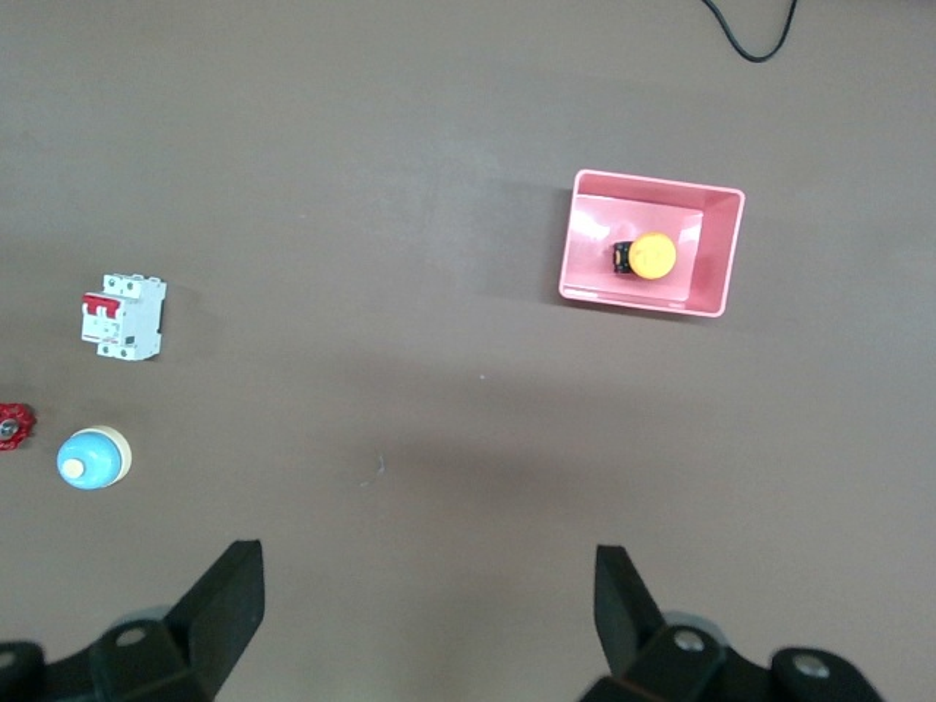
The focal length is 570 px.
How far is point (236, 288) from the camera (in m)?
0.56
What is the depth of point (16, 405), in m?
0.57
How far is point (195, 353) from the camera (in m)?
0.57
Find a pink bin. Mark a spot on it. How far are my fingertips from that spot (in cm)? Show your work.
Where the fingertips would meet: at (434, 559), depth ≈ 16.4 cm
Pink bin: at (616, 205), depth ≈ 54.6 cm
Forward = object depth − fingertip depth = 54.6 − 16.4 = 38.2 cm
Right of the fingertips ≈ 15.0 cm
Down from the fingertips ≈ -20.2 cm
Total distance = √(forward² + right² + down²) = √(38.2² + 15.0² + (-20.2)²) = 45.7 cm
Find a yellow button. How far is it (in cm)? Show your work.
Pixel: (651, 256)
Edges: (629, 255), (674, 255)
Apparent span = 674 − 629 = 45 px
True span ≈ 3.6 cm
Depth = focal length × true span / apparent span = 570 × 3.6 / 45 = 45.6 cm
